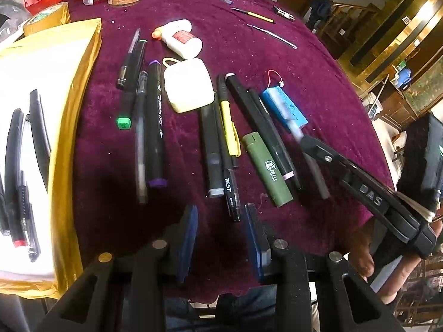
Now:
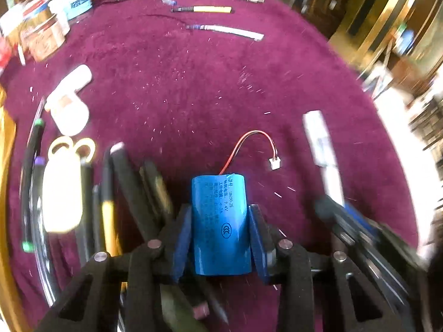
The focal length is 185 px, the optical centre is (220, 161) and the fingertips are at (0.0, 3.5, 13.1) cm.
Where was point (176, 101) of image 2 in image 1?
[256, 66]
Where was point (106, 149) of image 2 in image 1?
[219, 73]
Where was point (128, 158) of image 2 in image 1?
[240, 82]
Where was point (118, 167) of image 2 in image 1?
[235, 84]
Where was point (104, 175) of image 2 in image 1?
[222, 86]
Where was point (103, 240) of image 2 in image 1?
[223, 122]
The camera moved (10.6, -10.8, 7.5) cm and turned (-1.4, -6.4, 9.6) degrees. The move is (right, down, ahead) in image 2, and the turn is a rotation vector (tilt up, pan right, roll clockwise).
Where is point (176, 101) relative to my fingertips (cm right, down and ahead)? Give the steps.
In image 1: (256, 66)
Lens distortion: too large to triangulate
Estimated depth ≈ 18.2 cm
Right of the camera ≈ -4.6 cm
Down from the camera ≈ -6.3 cm
From the fingertips = (right, down, depth) − fingertips = (-4.6, -6.3, 18.2) − (0.0, 3.5, 13.1) = (-4.6, -9.8, 5.1) cm
Between the fingers? no
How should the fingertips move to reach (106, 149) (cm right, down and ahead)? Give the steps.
In image 1: (219, 73)
Lens distortion: too large to triangulate
Estimated depth ≈ 14.8 cm
Right of the camera ≈ -10.5 cm
Down from the camera ≈ -1.2 cm
From the fingertips = (right, down, depth) − fingertips = (-10.5, -1.2, 14.8) − (0.0, 3.5, 13.1) = (-10.5, -4.7, 1.7) cm
Between the fingers? no
